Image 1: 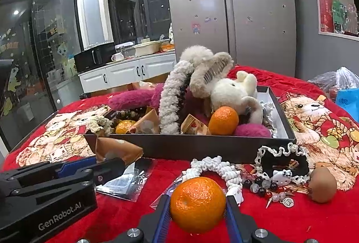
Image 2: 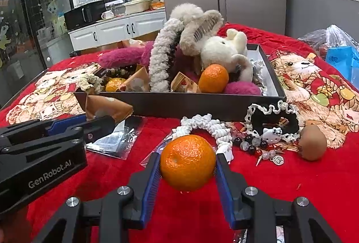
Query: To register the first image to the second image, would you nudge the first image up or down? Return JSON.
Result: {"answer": "up"}
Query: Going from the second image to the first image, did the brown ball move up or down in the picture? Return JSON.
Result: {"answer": "down"}
